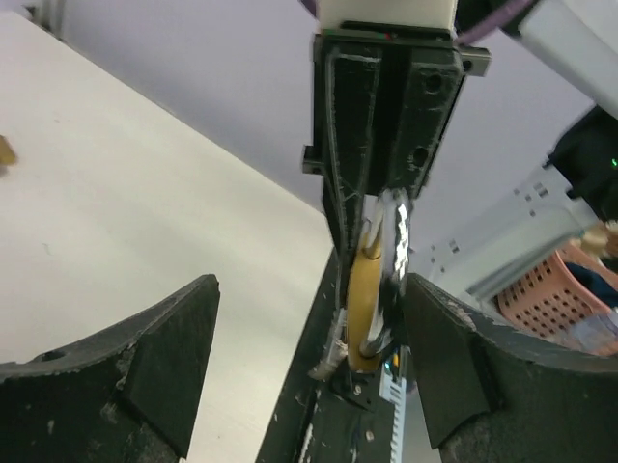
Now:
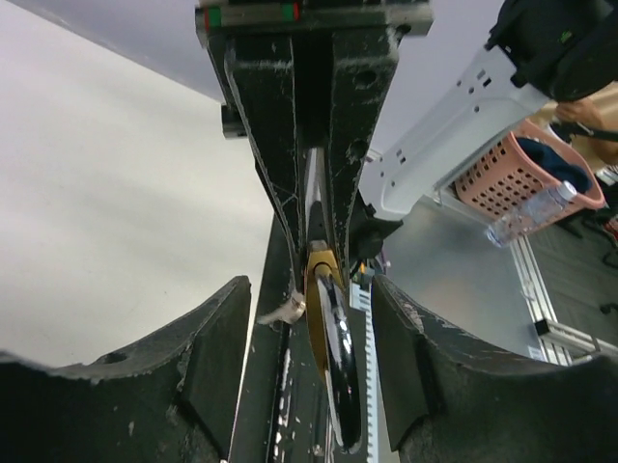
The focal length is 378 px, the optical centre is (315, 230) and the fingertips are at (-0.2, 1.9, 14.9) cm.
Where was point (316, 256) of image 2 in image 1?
[365, 265]
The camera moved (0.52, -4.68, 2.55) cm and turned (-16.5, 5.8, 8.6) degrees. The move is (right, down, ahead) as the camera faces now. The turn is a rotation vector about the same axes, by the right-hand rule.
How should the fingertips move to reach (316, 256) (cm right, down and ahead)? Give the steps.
In image 1: (365, 265)
Lens distortion: small
Corrected for the turn = (365, 265) rotated by (16.5, -5.8, -8.6) degrees = (323, 150)
Shift in y = 150 - 256 = -106 px
Pixels from centre = 150 - 230 = -80 px
Depth = (focal length · move down - pixels from centre · move ahead) / shift = (378 · (-4.68) - (-80) · 2.55) / (-106) = (-1769.04 - (-204)) / (-106) = -1565.04 / (-106) = 14.8 cm
Right of the camera = (x - centre x) · depth / focal length = (316 - 315) · 14.8 / 378 = 0.0 cm
Down from the camera = (y - centre y) · depth / focal length = (256 - 230) · 14.8 / 378 = 1.0 cm
From the fingertips = (right, down, depth) - fingertips = (0.0, 1.0, 14.8) - (-0.2, 1.9, 14.9) = (0.2, -0.9, -0.1) cm
Between the fingers? maybe
